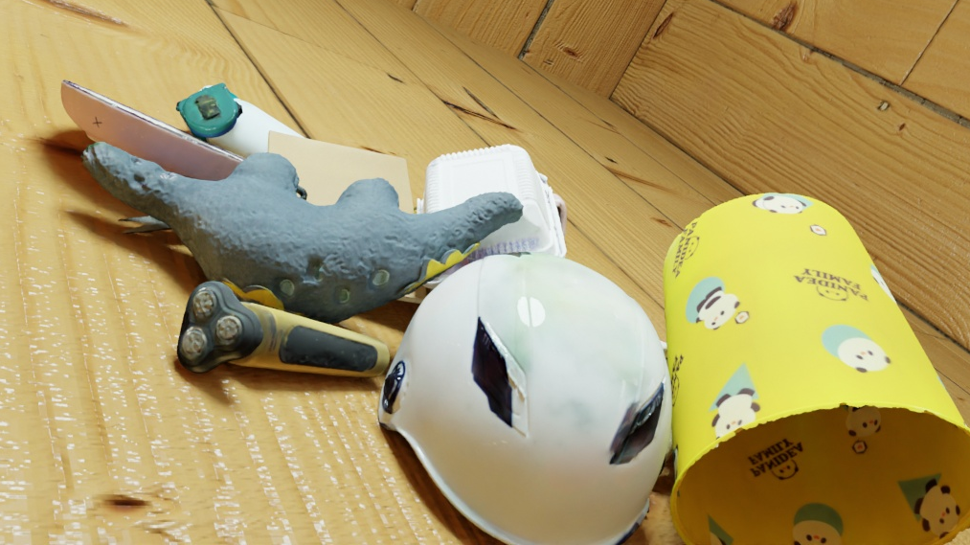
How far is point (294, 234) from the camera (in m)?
0.66
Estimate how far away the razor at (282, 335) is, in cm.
63.8
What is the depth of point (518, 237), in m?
0.80
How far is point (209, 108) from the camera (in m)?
0.89
